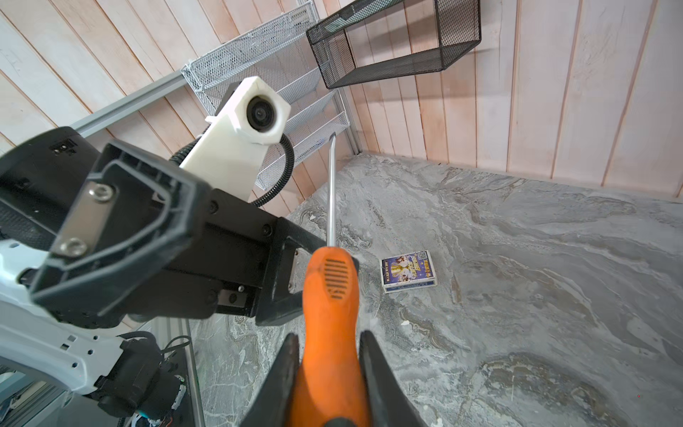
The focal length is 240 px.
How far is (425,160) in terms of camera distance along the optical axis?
70.3cm

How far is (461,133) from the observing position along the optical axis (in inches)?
22.47

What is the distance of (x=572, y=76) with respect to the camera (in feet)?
1.243

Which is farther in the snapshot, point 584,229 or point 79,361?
point 584,229

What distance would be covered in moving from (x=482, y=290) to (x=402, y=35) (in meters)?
0.535

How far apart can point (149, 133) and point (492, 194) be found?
0.780 meters

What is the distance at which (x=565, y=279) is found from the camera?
32.7 cm

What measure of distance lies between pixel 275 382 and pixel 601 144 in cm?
59.3

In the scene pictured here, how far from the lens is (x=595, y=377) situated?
0.253 meters

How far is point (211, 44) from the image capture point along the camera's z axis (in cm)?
59.8

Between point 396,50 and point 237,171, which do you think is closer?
point 237,171

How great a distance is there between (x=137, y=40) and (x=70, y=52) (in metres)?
0.118

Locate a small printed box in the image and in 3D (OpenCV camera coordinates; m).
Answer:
(408, 271), at (0.144, 0.100, 0.413)

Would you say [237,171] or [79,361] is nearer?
[237,171]

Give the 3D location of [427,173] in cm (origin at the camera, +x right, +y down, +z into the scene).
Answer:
(26.4, -8.9, 61.6)

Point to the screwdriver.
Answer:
(330,295)

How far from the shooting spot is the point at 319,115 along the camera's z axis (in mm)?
675

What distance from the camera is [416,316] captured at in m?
0.373

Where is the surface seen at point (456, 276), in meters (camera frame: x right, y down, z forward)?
(0.215, 0.102, 0.391)
